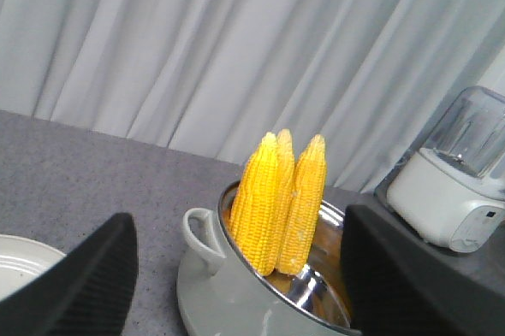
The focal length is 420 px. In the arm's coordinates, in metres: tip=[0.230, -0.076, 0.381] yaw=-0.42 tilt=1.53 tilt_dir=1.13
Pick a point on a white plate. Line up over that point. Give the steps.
White plate: pixel (9, 262)
Where the gripper would land: below the picture
Gap right in the picture ≈ -0.108 m
Gap up in the picture ≈ 0.244 m
Picture right, in the arm's axes = (cos(yaw), sin(yaw)) = (cos(-0.42), sin(-0.42)) = (0.913, -0.408)
Picture up, in the arm's axes = (-sin(yaw), cos(yaw)) = (0.408, 0.913)
Move = gap right × picture right + gap up × picture up = -0.108 × (0.913, -0.408) + 0.244 × (0.408, 0.913) = (0.001, 0.267) m
Goal = tip + move = (0.230, -0.076) + (0.001, 0.267) = (0.231, 0.191) m
Distance to move = √(0.001² + 0.267²) = 0.267 m
Already lined up (within 0.02 m)? 0.267 ≥ 0.02, so no
